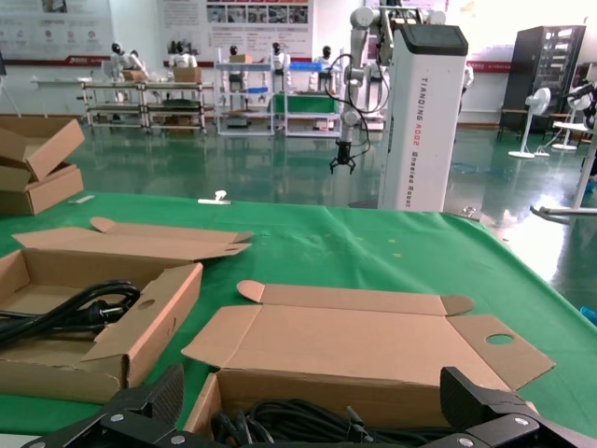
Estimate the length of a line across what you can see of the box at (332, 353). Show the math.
True span ≈ 33.2 cm
Edges: (196, 360), (531, 345)
Span in pixels = sqrt((531 - 196)^2 + (360 - 345)^2) = 335 px
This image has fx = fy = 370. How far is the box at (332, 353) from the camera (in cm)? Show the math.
Distance = focal length * true span / span in pixels = 370 * 33.2 / 335 = 36.7 cm
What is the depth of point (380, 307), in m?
0.47
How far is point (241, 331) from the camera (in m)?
0.39
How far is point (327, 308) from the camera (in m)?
0.46
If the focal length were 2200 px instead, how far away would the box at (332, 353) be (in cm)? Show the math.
Distance = focal length * true span / span in pixels = 2200 * 33.2 / 335 = 218.0 cm
